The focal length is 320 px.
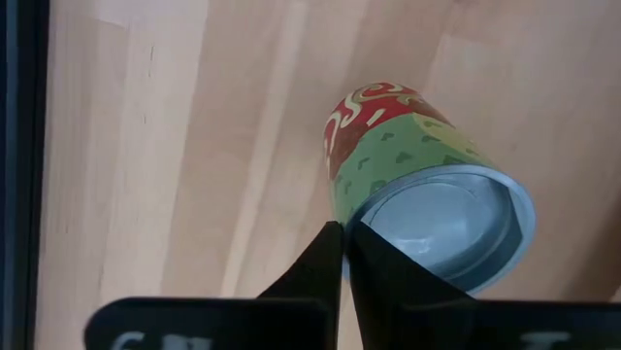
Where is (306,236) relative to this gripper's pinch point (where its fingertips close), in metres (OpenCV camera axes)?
(-0.015, 0.023, 0.117)

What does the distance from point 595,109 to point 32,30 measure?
357 millimetres

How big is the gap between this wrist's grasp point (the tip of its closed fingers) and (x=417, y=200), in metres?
0.04

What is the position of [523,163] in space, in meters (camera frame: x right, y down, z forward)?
(0.137, -0.009, 0.203)

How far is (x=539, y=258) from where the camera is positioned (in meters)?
0.22

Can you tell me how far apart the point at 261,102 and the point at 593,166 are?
21.9 centimetres

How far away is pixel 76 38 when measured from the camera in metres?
0.20

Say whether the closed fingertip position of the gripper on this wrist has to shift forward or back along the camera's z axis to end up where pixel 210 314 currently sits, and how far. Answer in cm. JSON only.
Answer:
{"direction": "back", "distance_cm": 7.4}

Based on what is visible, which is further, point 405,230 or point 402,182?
point 405,230

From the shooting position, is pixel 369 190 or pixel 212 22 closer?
pixel 369 190

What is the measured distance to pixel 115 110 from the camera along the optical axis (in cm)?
21.4

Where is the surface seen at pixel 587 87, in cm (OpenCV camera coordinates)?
(16.8, -5.5, 19.0)

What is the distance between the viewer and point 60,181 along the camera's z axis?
230mm

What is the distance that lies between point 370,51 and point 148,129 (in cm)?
15.7

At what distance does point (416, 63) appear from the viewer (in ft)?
0.64

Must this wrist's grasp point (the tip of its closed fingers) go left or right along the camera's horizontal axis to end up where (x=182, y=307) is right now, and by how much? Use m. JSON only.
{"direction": "left", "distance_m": 0.025}

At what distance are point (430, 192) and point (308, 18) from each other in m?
0.13

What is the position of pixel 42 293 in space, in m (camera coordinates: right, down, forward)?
(-0.223, 0.094, 0.255)

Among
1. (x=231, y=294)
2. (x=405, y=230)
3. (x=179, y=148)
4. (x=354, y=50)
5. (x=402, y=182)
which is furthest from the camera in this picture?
(x=231, y=294)

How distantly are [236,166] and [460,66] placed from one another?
158mm

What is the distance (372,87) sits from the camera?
0.16 meters

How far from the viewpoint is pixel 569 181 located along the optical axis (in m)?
0.20

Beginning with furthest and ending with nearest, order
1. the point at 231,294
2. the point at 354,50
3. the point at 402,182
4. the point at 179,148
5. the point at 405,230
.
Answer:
1. the point at 231,294
2. the point at 179,148
3. the point at 354,50
4. the point at 405,230
5. the point at 402,182

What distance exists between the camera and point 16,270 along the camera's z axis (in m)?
0.24

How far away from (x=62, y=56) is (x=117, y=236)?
0.13 metres

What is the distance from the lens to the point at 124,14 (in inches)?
7.83

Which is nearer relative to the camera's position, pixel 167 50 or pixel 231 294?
pixel 167 50
